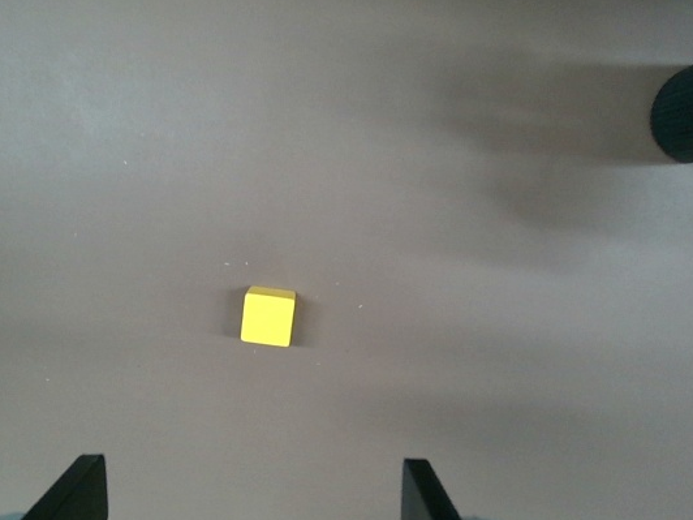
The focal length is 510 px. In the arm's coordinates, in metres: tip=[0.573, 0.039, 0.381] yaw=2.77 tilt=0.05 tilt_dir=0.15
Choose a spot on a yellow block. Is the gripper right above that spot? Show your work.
Yellow block: pixel (267, 305)
Going straight down, the gripper lands at: (292, 299)
Error right in the image: about -0.023 m
Error up in the image: about -0.006 m
Image right, in the arm's axes = (cos(yaw), sin(yaw)) = (cos(2.77), sin(2.77)) = (-0.932, 0.363)
Image up, in the arm's axes = (-sin(yaw), cos(yaw)) = (-0.363, -0.932)
Move = error right * image right + error up * image up = -0.023 * (-0.932, 0.363) + (-0.006) * (-0.363, -0.932) = (0.024, -0.003) m
New position = tip + move = (0.573, 0.039) + (0.024, -0.003) = (0.597, 0.036) m
Distance to move = sqrt(0.024^2 + (-0.003)^2) = 0.024 m
Lined up (within 0.02 m)? 0.024 >= 0.02, so no
